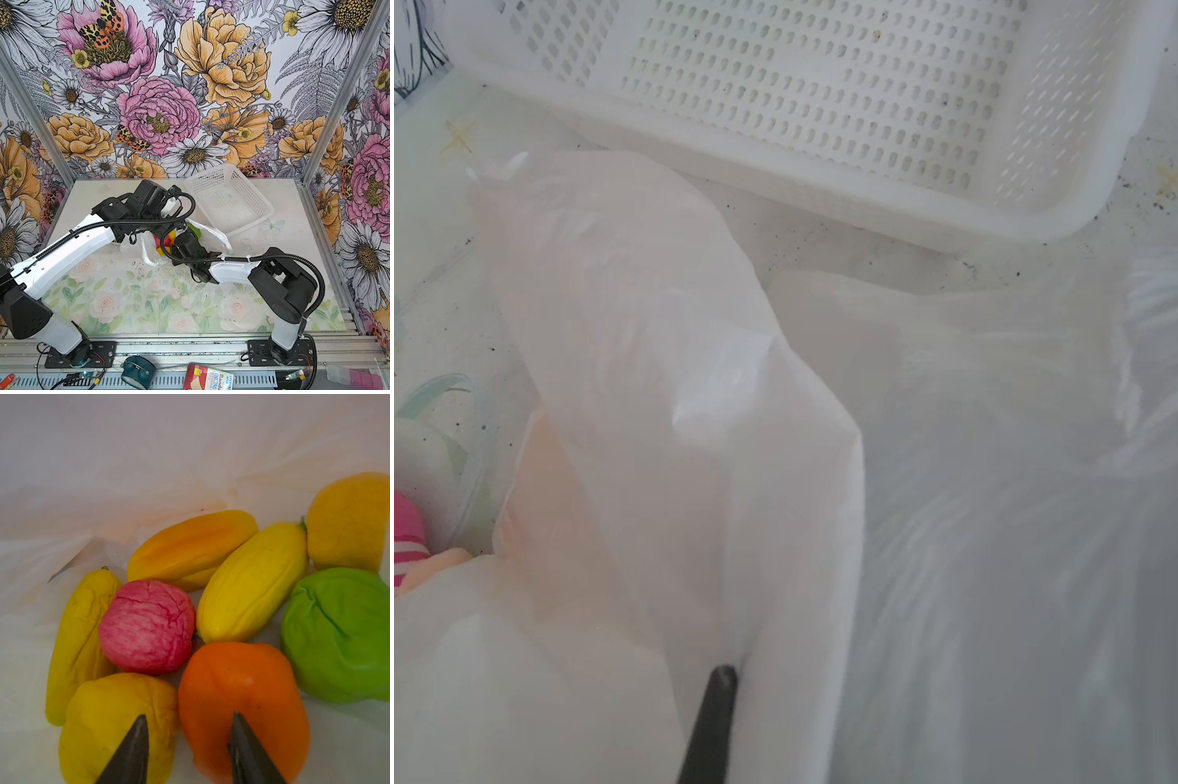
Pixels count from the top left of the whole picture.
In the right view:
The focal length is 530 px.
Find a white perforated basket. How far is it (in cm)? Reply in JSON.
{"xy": [1056, 215], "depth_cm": 22.6}
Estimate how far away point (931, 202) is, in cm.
23.5
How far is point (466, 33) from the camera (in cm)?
28.8
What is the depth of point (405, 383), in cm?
37.2
